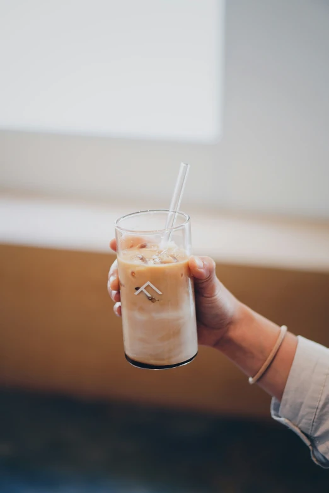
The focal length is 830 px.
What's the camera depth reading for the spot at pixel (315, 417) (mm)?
777

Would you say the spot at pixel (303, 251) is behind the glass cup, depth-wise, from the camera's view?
yes

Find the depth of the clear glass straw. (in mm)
747

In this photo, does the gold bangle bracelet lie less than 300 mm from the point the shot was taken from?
no

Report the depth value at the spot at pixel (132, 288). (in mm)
720

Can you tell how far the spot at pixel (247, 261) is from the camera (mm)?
1065

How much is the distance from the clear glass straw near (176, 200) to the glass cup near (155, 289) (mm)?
88

